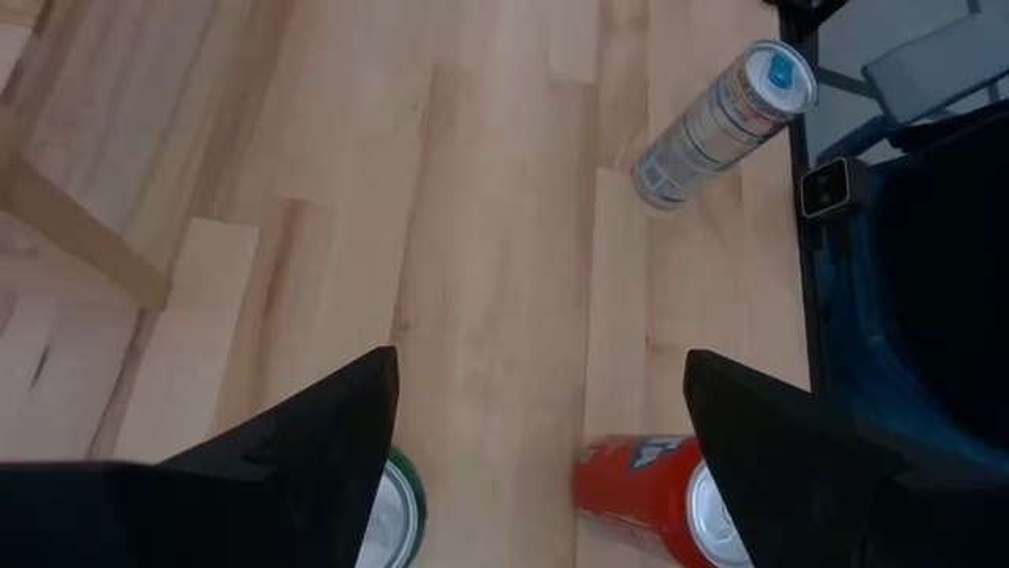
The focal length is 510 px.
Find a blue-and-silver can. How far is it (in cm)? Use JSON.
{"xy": [762, 92], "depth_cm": 29.6}
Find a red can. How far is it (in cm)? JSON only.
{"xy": [647, 491], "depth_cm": 25.2}
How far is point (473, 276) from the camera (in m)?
0.36
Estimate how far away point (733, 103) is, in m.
0.31
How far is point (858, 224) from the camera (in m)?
0.42
